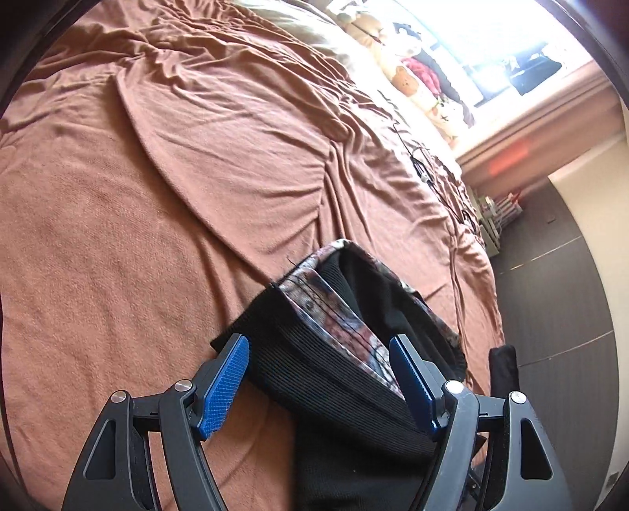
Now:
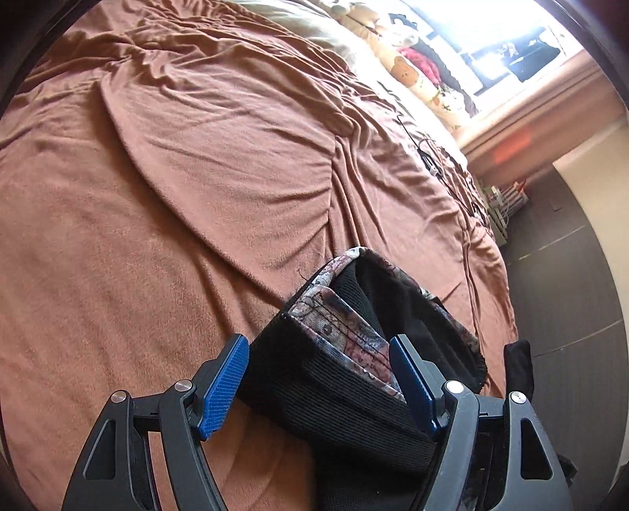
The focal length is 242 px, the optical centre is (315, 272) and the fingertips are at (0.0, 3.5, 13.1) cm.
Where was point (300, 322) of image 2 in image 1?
[286, 296]
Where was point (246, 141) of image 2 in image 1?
[247, 141]
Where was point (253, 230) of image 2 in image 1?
[249, 219]
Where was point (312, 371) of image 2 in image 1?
[294, 341]
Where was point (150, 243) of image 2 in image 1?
[158, 224]
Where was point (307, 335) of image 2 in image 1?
[291, 308]
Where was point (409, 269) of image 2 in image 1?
[393, 265]
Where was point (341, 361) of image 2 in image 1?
[321, 335]
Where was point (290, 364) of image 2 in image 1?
[274, 332]
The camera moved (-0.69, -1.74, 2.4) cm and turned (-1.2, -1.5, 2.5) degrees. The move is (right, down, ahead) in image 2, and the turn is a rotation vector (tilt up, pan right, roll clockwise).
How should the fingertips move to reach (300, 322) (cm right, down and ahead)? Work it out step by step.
Same point in image 1: (286, 296)
Lens distortion: small
With the camera's turn undone = (286, 296) rotated by (1.2, 1.5, -2.5) degrees = (293, 292)
Disparity in y = 292 - 322 = -30 px
Pixels from centre = 292 - 272 = 20 px
Depth = (focal length * move down - pixels from centre * move ahead) / disparity = (242 * (-1.74) - 20 * 2.4) / (-30) = (-421.08 - 48) / (-30) = -469.08 / (-30) = 15.6 cm
Right of the camera = (x - centre x) * depth / focal length = (300 - 315) * 15.6 / 242 = -1.0 cm
Down from the camera = (y - centre y) * depth / focal length = (322 - 272) * 15.6 / 242 = 3.2 cm
Offset = (right, down, depth) - fingertips = (-1.0, 3.2, 15.6) - (0.0, 3.5, 13.1) = (-1.0, -0.3, 2.5) cm
If I closed now, would that point be between the fingertips? no
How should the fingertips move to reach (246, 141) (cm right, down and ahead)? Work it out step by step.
Same point in image 1: (247, 141)
Lens distortion: too large to triangulate
Depth by eye: about 24.6 cm
Right of the camera: about -8.1 cm
Down from the camera: about -15.4 cm
Offset = (right, down, depth) - fingertips = (-8.1, -15.4, 24.6) - (0.0, 3.5, 13.1) = (-8.1, -18.9, 11.5) cm
If I closed now, would that point be between the fingertips? no
